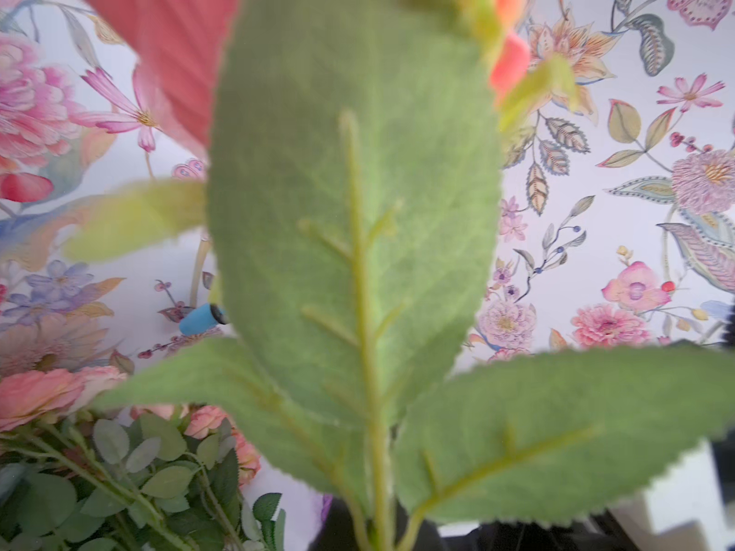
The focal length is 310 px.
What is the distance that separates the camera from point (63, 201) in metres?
0.31

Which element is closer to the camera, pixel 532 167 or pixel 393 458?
pixel 393 458

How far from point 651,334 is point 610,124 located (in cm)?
37.6

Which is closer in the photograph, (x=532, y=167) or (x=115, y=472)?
(x=115, y=472)

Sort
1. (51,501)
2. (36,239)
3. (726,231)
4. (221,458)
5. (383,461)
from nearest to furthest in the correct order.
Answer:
1. (383,461)
2. (51,501)
3. (36,239)
4. (221,458)
5. (726,231)

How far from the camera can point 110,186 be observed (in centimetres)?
32.4

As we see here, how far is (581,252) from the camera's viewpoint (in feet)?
1.98

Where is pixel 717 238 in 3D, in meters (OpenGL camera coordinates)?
(0.583, 0.057, -0.490)

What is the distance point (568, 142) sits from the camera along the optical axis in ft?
1.97

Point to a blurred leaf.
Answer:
(352, 214)

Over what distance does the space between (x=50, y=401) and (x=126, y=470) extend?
9.0 centimetres

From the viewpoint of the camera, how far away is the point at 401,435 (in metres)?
0.07

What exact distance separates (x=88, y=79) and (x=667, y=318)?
85.5cm

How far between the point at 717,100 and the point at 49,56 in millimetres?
859

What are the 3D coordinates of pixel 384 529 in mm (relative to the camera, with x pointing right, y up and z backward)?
(4, -49, -65)

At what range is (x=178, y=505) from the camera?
1.026ft

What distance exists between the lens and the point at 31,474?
0.958 feet

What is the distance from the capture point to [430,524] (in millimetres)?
61
